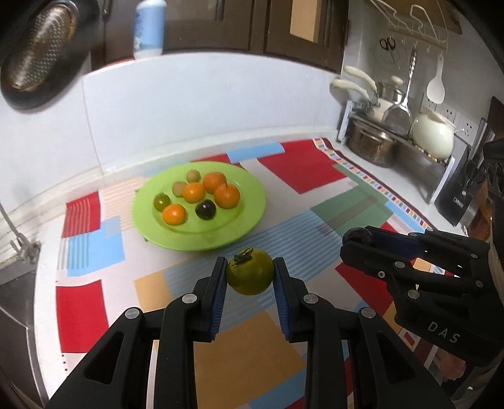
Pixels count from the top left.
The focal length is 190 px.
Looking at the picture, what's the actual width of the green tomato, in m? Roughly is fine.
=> 0.03
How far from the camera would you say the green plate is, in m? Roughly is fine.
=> 0.31
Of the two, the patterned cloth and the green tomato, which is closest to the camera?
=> green tomato
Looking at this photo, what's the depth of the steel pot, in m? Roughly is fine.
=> 0.50
